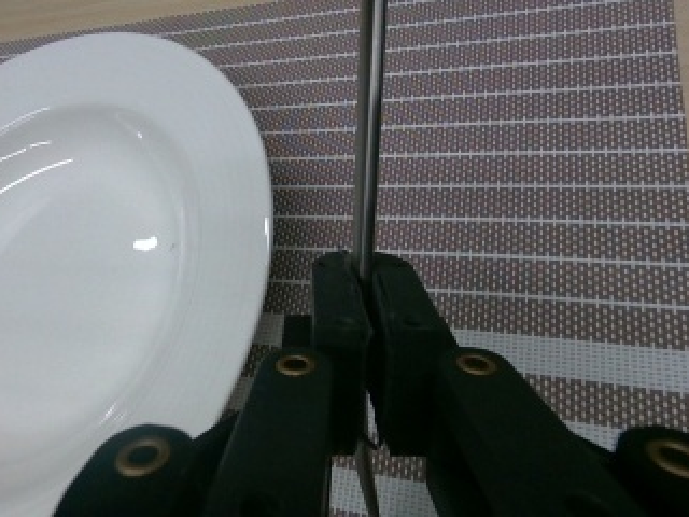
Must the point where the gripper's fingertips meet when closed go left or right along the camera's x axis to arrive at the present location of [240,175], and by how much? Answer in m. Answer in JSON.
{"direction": "left", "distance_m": 0.035}

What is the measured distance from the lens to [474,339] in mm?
145

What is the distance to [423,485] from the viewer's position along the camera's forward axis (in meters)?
0.13

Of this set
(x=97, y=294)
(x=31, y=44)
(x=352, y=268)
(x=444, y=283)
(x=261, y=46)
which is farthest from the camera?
(x=31, y=44)

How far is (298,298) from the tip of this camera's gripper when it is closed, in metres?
0.06

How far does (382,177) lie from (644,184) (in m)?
0.08

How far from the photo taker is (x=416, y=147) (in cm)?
17.4

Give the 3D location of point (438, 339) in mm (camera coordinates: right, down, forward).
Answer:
(15, 13, 76)

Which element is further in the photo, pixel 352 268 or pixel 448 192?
pixel 448 192

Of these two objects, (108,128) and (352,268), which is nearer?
(352,268)

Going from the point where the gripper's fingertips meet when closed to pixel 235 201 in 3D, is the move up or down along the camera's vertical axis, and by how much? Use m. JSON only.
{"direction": "up", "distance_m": 0.024}

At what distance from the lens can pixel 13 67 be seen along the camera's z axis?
197mm

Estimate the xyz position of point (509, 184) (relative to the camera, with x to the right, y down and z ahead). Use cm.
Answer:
(5.5, -2.5, 16.1)

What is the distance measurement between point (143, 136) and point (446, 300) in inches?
5.13

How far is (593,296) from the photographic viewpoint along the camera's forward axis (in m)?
0.14

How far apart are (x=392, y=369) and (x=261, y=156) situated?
0.297 ft

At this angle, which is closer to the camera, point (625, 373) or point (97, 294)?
point (625, 373)

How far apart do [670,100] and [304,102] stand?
0.423 ft

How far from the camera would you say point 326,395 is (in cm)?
6.5

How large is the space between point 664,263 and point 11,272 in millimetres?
240

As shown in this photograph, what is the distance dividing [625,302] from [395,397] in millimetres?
96

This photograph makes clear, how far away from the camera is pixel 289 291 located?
0.543 feet

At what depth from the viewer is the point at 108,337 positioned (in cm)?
16.7

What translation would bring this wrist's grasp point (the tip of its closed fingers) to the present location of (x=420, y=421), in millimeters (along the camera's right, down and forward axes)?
(11, 20, -35)

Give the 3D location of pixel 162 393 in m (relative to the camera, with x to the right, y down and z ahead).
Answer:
(-0.053, 0.039, 0.132)

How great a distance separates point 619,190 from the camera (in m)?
0.15

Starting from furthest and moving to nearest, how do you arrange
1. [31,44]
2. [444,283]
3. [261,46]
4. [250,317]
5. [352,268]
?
[31,44], [261,46], [444,283], [250,317], [352,268]
